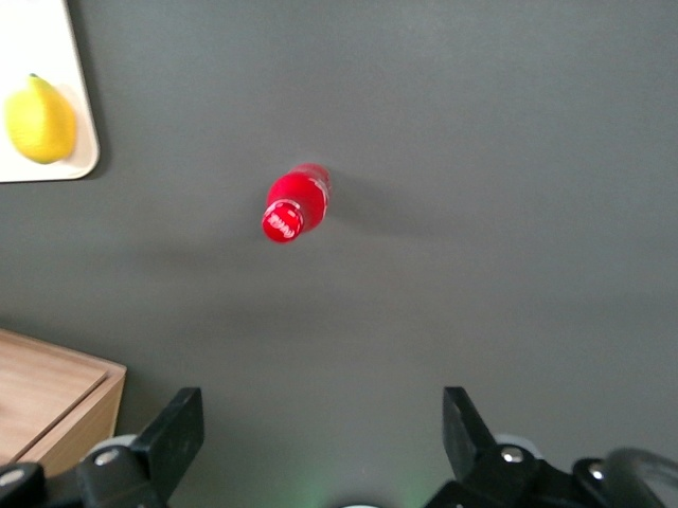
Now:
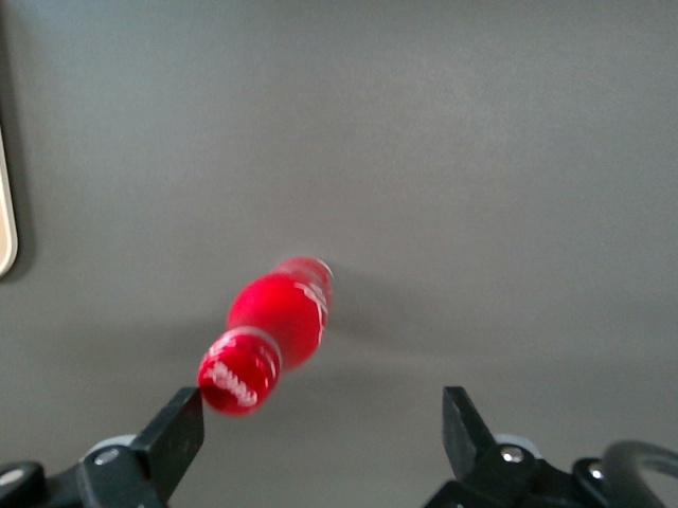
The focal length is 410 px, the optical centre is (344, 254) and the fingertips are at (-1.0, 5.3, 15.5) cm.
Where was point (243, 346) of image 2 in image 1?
[286, 207]
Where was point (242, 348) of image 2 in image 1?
[285, 208]
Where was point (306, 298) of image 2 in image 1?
[316, 188]
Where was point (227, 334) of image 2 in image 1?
[273, 203]
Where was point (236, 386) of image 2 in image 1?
[283, 227]
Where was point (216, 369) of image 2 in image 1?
[272, 218]
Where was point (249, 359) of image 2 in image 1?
[290, 213]
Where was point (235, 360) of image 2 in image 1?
[283, 213]
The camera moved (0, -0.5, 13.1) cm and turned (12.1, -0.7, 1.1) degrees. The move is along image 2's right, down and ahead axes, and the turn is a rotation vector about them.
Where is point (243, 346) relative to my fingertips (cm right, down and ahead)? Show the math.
In image 1: (286, 207)
Lens distortion: small
Corrected for the turn = (286, 207) rotated by (-12.1, 0.7, -1.1) degrees = (291, 295)
Shift in y = 295 - 346 = -51 px
Pixels from centre = 295 - 254 = 41 px
Depth = (focal length * move down - pixels from centre * move ahead) / shift = (410 * (-0.5) - 41 * 13.1) / (-51) = (-205 - 537.1) / (-51) = -742.1 / (-51) = 14.6 cm
Right of the camera = (x - centre x) * depth / focal length = (243 - 344) * 14.6 / 410 = -3.6 cm
Down from the camera = (y - centre y) * depth / focal length = (346 - 254) * 14.6 / 410 = 3.3 cm
Offset = (right, down, depth) - fingertips = (-3.6, 3.3, 14.6) - (-1.0, 5.3, 15.5) = (-2.6, -2.0, -0.9) cm
Would the fingertips close on that exact spot? no
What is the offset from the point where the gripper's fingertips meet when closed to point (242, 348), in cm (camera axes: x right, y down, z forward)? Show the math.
In image 1: (285, 208)
Lens distortion: small
Corrected for the turn = (285, 208) rotated by (-12.1, 0.7, -1.1) degrees = (290, 296)
Shift in y = 296 - 348 = -52 px
Pixels from centre = 296 - 254 = 42 px
Depth = (focal length * move down - pixels from centre * move ahead) / shift = (410 * (-0.5) - 42 * 13.1) / (-52) = (-205 - 550.2) / (-52) = -755.2 / (-52) = 14.5 cm
Right of the camera = (x - centre x) * depth / focal length = (242 - 344) * 14.5 / 410 = -3.6 cm
Down from the camera = (y - centre y) * depth / focal length = (348 - 254) * 14.5 / 410 = 3.3 cm
Offset = (right, down, depth) - fingertips = (-3.6, 3.3, 14.5) - (-1.0, 5.3, 15.5) = (-2.6, -2.0, -1.0) cm
Would the fingertips close on that exact spot? no
